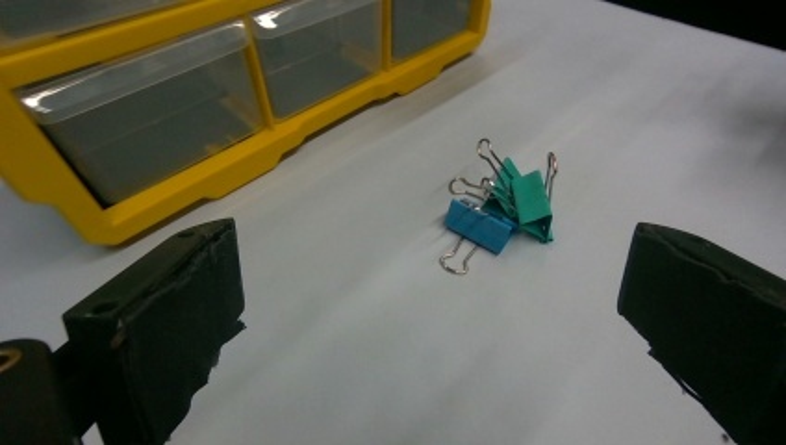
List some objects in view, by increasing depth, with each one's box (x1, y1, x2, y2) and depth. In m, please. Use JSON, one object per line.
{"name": "yellow storage drawer organizer", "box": [0, 0, 489, 245], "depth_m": 0.224}
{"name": "blue binder clip", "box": [439, 200, 517, 274], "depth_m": 0.260}
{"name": "green binder clip", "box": [512, 152, 558, 243], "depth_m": 0.261}
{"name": "green binder clip", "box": [476, 139, 521, 219], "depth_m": 0.279}

